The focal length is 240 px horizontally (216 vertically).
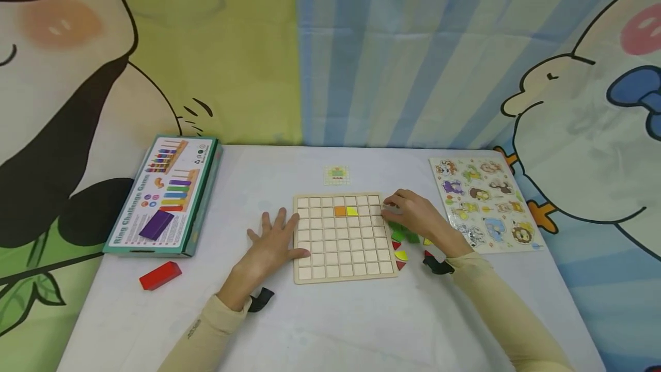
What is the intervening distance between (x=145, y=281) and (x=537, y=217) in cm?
91.8

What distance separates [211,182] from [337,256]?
35.4cm

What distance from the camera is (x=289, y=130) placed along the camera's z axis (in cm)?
63.6

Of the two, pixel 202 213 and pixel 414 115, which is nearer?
pixel 202 213

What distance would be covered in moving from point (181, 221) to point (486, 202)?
72.7 centimetres

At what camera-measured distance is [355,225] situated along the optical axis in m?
0.570

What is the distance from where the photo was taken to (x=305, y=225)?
0.559 metres

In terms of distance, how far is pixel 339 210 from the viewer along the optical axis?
0.584 meters

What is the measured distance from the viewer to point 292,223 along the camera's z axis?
1.729ft

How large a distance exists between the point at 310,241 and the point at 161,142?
0.440 meters

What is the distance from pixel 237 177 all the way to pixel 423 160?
50.5cm

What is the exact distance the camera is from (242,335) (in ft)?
1.473

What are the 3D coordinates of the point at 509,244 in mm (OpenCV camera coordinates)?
(423, 156, 582)

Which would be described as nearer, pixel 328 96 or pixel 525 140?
pixel 328 96

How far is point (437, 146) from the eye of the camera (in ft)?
2.373

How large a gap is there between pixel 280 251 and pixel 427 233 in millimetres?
276

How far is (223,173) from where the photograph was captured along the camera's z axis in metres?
0.601

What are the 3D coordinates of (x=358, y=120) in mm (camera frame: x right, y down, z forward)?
(64, -182, 604)

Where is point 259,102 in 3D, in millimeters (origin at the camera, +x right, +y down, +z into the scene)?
(-166, -211, 547)

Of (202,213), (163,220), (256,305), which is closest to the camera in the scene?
(256,305)

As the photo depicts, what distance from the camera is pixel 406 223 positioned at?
495 millimetres

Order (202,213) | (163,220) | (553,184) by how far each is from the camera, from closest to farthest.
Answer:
1. (163,220)
2. (202,213)
3. (553,184)

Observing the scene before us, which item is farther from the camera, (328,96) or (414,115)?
(414,115)
